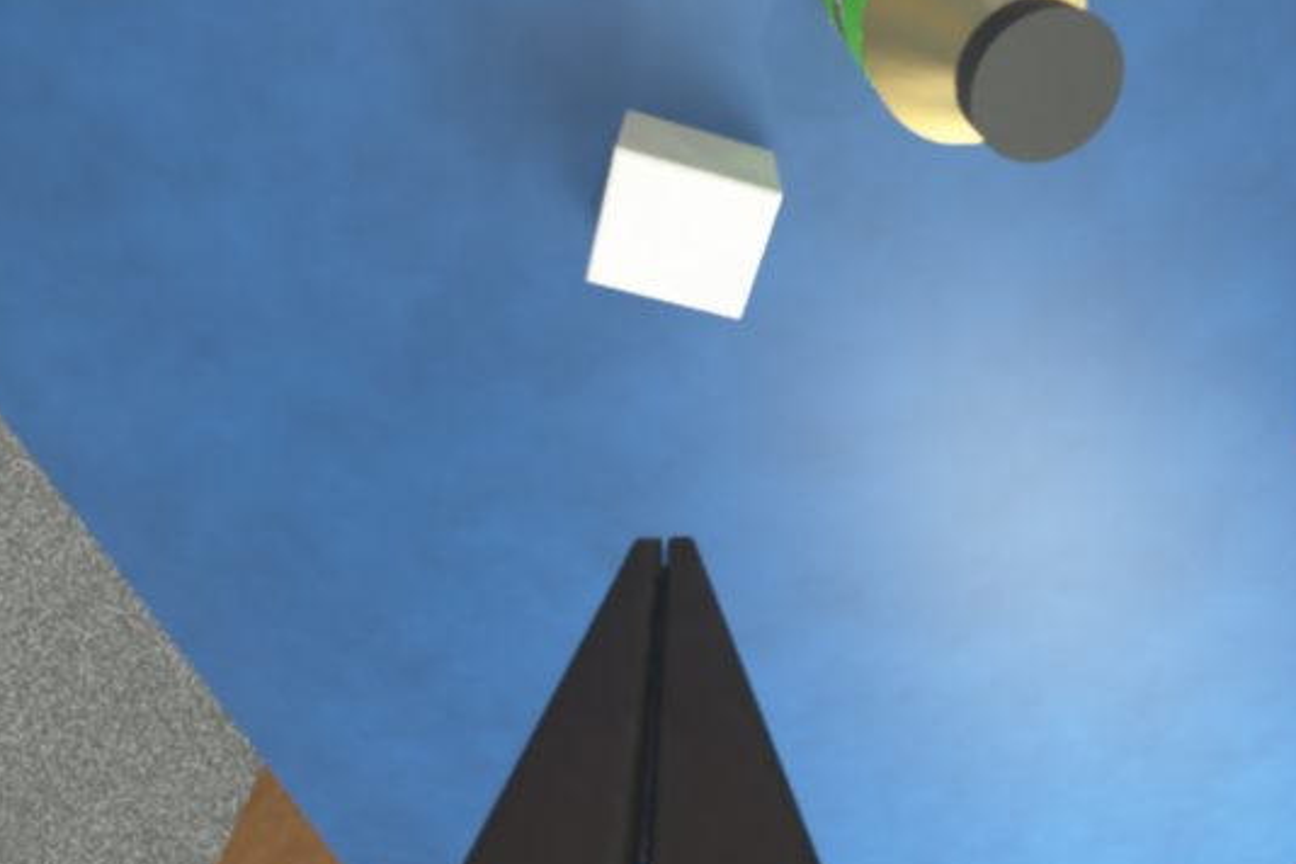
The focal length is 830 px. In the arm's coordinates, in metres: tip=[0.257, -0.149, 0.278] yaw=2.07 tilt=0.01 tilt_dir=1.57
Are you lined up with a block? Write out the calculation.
Block: pixel (685, 214)
Spot straight below the gripper: (693, 111)
Error right in the picture ≈ -0.003 m
Error up in the picture ≈ -0.024 m
Picture right, in the arm's axes = (cos(yaw), sin(yaw)) = (cos(2.07), sin(2.07)) = (-0.479, 0.878)
Picture up, in the arm's axes = (-sin(yaw), cos(yaw)) = (-0.878, -0.479)
Move = error right × picture right + error up × picture up = -0.003 × (-0.479, 0.878) + (-0.024) × (-0.878, -0.479) = (0.023, 0.009) m
New position = tip + move = (0.257, -0.149) + (0.023, 0.009) = (0.280, -0.140) m
Distance to move = √(0.023² + 0.009²) = 0.025 m
Lined up (within 0.02 m)? 0.025 ≥ 0.02, so no
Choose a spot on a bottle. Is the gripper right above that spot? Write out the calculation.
Bottle: pixel (947, 23)
Spot straight below the gripper: (693, 111)
Error right in the picture ≈ 0.060 m
Error up in the picture ≈ 0.056 m
Picture right, in the arm's axes = (cos(yaw), sin(yaw)) = (cos(2.07), sin(2.07)) = (-0.479, 0.878)
Picture up, in the arm's axes = (-sin(yaw), cos(yaw)) = (-0.878, -0.479)
Move = error right × picture right + error up × picture up = 0.060 × (-0.479, 0.878) + 0.056 × (-0.878, -0.479) = (-0.078, 0.026) m
New position = tip + move = (0.257, -0.149) + (-0.078, 0.026) = (0.179, -0.123) m
Distance to move = √((-0.078)² + 0.026²) = 0.082 m
Lined up (within 0.02 m)? 0.082 ≥ 0.02, so no
